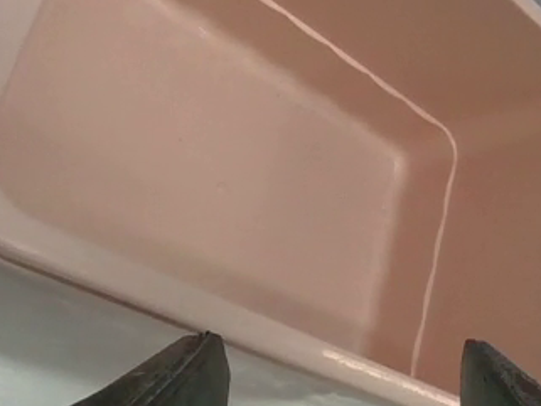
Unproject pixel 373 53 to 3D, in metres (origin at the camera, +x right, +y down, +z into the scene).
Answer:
(0.060, -0.085, 0.423)

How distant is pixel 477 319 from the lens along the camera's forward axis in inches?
15.28

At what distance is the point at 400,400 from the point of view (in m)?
0.27

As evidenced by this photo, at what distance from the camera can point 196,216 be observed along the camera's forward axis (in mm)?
396

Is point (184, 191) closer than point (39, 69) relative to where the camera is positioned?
No

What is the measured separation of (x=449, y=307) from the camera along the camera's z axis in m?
0.41

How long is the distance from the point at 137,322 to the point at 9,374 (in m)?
0.06

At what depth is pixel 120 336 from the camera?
0.36 meters

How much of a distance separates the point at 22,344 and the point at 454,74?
26.8 cm

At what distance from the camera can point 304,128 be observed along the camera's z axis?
449 mm

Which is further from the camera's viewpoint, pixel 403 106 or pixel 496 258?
pixel 403 106

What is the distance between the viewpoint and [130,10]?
40.1cm

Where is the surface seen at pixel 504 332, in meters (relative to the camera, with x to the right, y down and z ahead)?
(0.124, 0.068, 0.370)

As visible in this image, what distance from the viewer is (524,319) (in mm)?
363

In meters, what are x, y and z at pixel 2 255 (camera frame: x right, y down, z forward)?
(-0.071, 0.015, 0.205)

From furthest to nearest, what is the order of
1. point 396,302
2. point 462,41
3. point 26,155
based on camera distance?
point 396,302 → point 462,41 → point 26,155

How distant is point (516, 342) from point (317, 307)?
4.73 inches

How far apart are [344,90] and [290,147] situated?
50mm

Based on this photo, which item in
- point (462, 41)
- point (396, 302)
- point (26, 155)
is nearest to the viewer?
point (26, 155)

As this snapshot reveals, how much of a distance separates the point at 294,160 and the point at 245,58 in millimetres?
65

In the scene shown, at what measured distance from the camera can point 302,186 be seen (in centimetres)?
44.0

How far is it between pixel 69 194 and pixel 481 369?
278 mm
